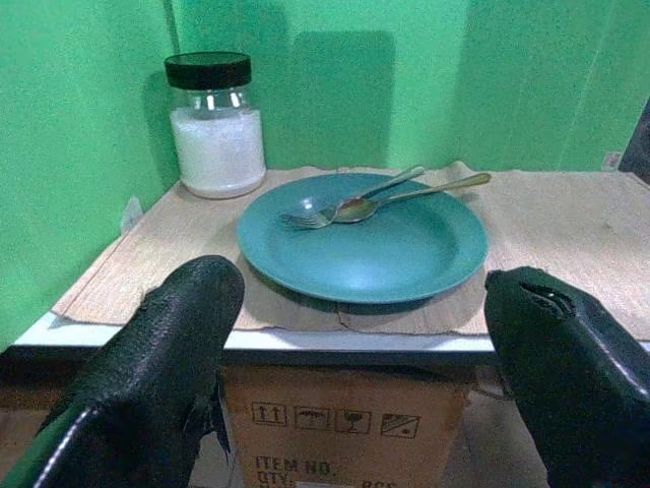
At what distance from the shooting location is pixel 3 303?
0.305 metres

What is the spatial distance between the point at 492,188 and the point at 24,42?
0.492 metres

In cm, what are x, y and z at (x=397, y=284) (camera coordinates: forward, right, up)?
(35.9, 6.0, -3.5)

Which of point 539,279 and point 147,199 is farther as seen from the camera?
point 147,199

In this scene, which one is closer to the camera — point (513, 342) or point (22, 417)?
point (513, 342)

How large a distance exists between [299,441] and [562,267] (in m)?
0.444

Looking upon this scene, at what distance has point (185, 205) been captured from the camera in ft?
1.594

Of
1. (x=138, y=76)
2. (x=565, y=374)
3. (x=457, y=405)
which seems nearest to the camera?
(x=565, y=374)

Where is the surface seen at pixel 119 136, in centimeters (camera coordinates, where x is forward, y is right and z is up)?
(42.2, -21.4, 11.0)

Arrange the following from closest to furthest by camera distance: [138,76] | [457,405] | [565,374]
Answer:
[565,374] → [138,76] → [457,405]

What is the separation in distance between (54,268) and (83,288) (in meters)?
0.028

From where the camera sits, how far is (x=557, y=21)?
18.86 inches

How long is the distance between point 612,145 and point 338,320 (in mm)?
484

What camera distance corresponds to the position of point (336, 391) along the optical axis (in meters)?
0.543

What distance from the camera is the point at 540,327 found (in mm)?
77

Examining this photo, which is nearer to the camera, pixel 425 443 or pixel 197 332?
pixel 197 332

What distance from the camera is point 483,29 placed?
48.8cm

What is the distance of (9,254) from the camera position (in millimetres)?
308

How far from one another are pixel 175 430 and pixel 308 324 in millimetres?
254

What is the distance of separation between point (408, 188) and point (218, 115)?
0.228 metres

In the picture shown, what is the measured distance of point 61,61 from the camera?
1.141 ft

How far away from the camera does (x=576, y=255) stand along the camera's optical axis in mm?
396

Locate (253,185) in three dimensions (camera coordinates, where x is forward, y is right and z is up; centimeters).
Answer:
(52.0, -9.4, 7.3)
